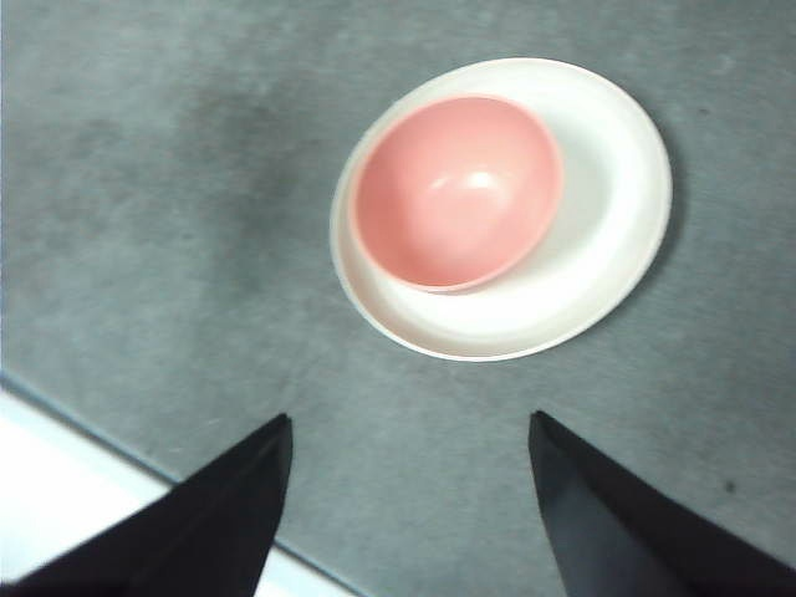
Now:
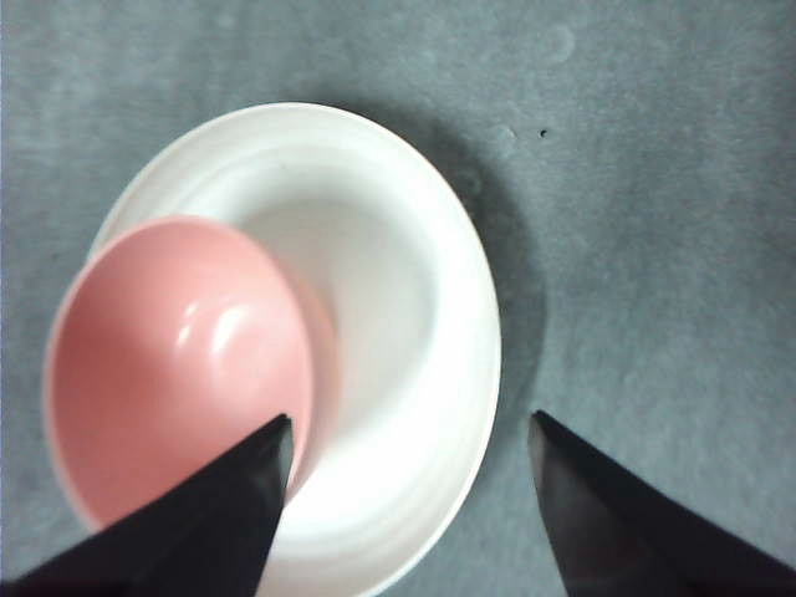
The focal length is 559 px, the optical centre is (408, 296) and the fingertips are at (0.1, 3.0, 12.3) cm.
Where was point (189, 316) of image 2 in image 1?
[441, 177]
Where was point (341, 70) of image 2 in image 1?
[566, 55]
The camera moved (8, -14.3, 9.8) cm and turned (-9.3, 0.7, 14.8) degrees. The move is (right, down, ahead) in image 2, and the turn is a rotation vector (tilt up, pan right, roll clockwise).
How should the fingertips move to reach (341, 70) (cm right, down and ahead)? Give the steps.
Same point in image 1: (566, 55)
Lens distortion: small
Without the rotation = (566, 55) rotated by (9.3, -0.7, -14.8) degrees = (488, -96)
Disparity in y = -96 - 70 = -166 px
Pixels from centre = -96 - 296 = -392 px
Depth = (focal length · move down - pixels from centre · move ahead) / disparity = (559 · (-14.3) - (-392) · 9.8) / (-166) = (-7993.7 - (-3841.6)) / (-166) = -4152.1 / (-166) = 25.0 cm
Right of the camera = (x - centre x) · depth / focal length = (341 - 408) · 25.0 / 559 = -3.0 cm
Down from the camera = (y - centre y) · depth / focal length = (70 - 296) · 25.0 / 559 = -10.1 cm
From the fingertips = (right, down, depth) - fingertips = (-3.0, -10.1, 25.0) - (0.1, 3.0, 12.3) = (-3.1, -13.1, 12.7) cm
Between the fingers? no
